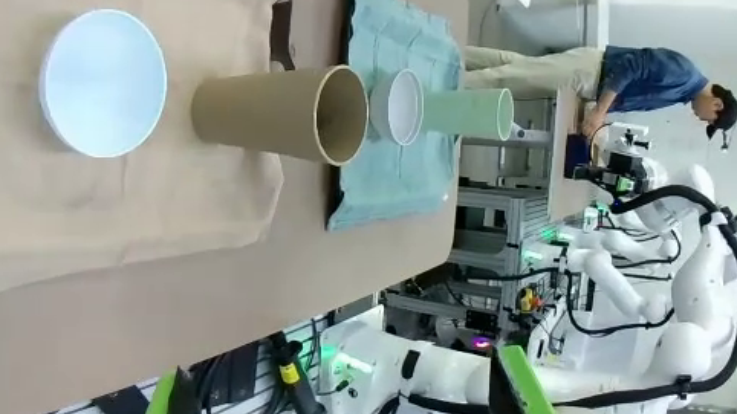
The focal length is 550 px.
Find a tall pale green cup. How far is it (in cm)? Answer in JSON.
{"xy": [480, 112], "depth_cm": 87.8}
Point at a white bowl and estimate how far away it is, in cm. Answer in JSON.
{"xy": [103, 71], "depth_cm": 39.9}
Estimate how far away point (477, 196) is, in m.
2.469
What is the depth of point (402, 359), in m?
1.020
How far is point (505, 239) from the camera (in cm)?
250.6
